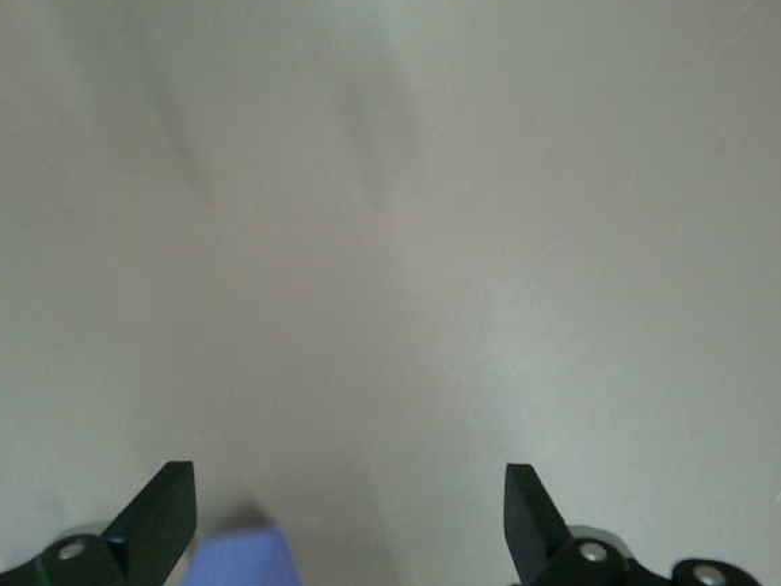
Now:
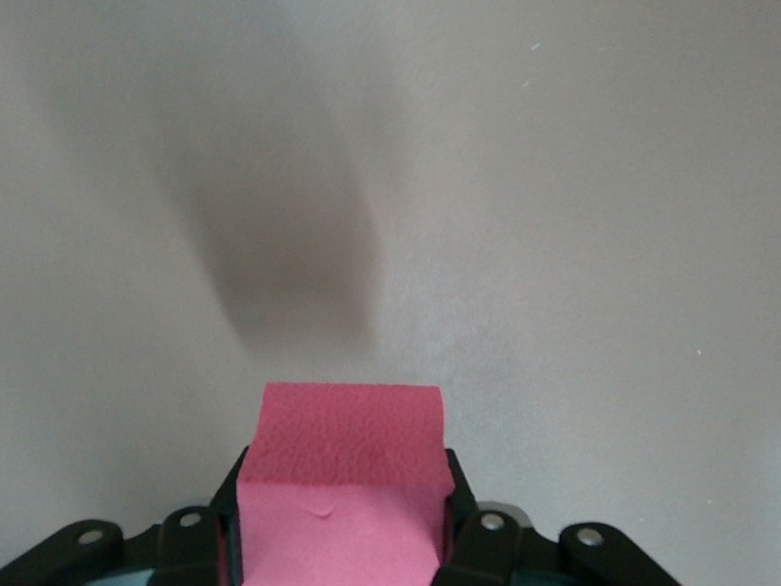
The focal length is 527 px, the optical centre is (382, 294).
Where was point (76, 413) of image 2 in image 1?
[332, 306]
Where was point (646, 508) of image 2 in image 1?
out of view
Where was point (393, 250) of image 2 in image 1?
[616, 173]
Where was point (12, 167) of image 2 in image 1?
[322, 94]
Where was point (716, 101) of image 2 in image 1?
out of view
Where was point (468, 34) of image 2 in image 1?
out of view
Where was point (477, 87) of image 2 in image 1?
[702, 35]
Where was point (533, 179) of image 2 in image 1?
[741, 115]
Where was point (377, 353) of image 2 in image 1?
[591, 264]
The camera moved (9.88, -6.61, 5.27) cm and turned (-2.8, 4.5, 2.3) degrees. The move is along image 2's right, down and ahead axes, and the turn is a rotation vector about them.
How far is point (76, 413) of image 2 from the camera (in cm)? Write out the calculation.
Match in image 1: (332, 306)
Lens distortion: small
With the camera's turn undone = (332, 306) rotated by (2.8, -4.5, -2.3) degrees = (290, 283)
Shift in x = 290 - 76 = 214 px
Pixels from centre = 290 - 382 = -92 px
Depth = (focal length * move right - pixels from centre * move ahead) / shift = (527 * 9.88 - (-92) * 5.27) / 214 = (5206.76 - (-484.84)) / 214 = 5691.6 / 214 = 26.6 cm
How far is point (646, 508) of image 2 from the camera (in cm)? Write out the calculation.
Match in image 1: out of view, so can't triangulate
Depth by eye ≈ 30.1 cm
